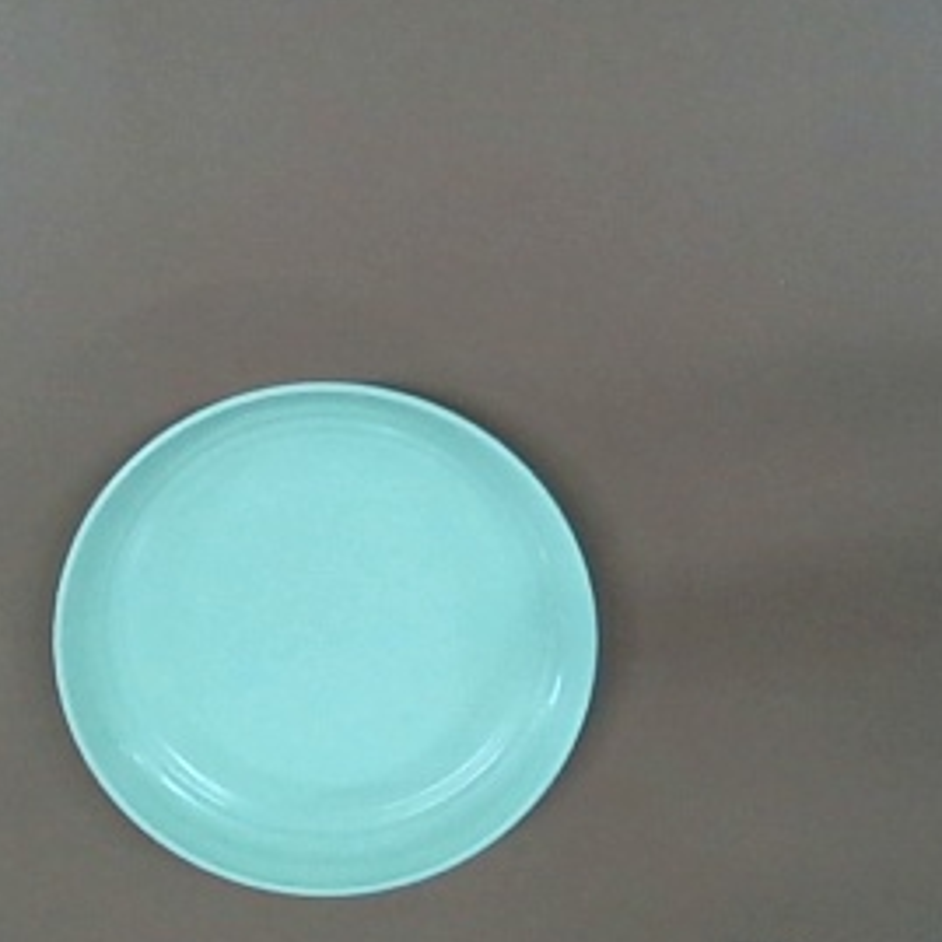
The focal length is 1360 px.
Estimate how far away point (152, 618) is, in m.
0.51
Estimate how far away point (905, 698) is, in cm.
53.3
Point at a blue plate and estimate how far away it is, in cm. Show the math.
Location: (323, 604)
Endpoints: (63, 705), (586, 574)
Size in the image = sqrt((586 - 63)**2 + (705 - 574)**2) = 539 px
Physical size ~ 19.7 cm
Distance = focal length * physical size / size in the image = 1360 * 19.7 / 539 = 49.7 cm
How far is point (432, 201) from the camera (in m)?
0.48
